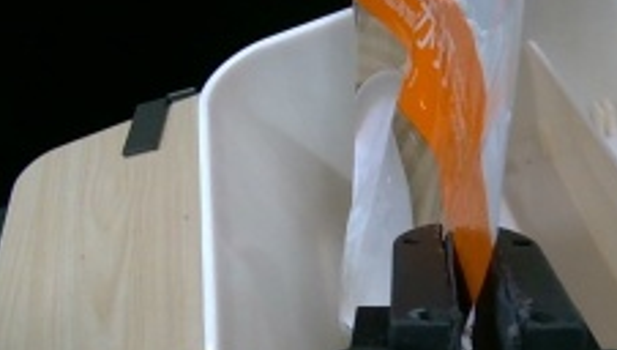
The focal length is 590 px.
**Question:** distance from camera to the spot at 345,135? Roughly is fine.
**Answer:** 9 in.

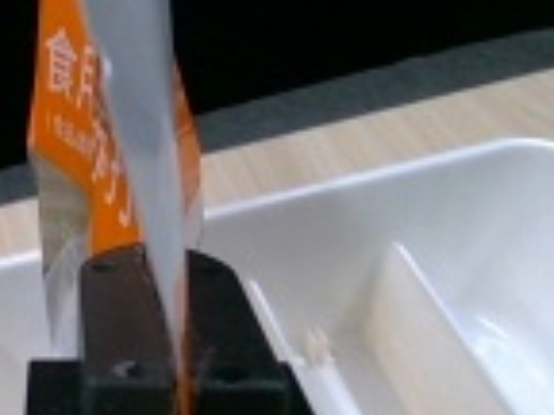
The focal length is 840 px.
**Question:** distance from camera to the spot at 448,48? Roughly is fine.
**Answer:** 50 in.

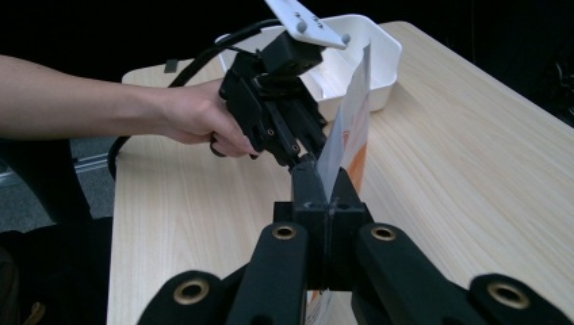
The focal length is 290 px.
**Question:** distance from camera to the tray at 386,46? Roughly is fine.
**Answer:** 16 in.

